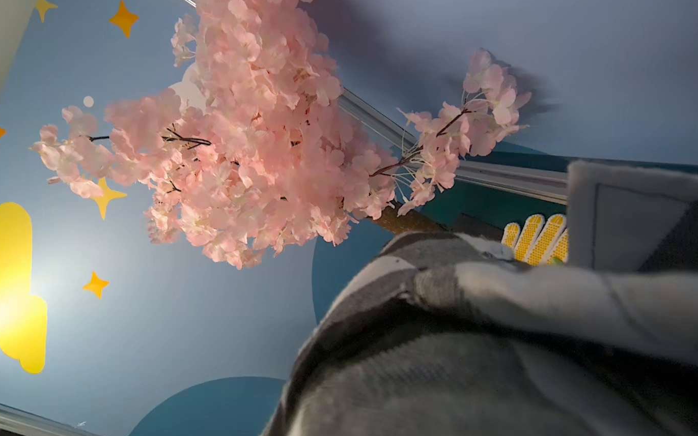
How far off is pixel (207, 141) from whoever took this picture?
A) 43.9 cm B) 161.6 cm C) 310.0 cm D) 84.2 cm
A)
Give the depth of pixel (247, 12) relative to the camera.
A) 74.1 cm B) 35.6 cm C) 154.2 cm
B)
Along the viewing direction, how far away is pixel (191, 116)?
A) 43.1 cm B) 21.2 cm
A)
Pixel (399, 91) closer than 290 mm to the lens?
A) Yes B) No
B)
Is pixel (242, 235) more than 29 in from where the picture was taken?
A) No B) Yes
A)
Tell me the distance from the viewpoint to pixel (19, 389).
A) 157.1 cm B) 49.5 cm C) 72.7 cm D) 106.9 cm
C)
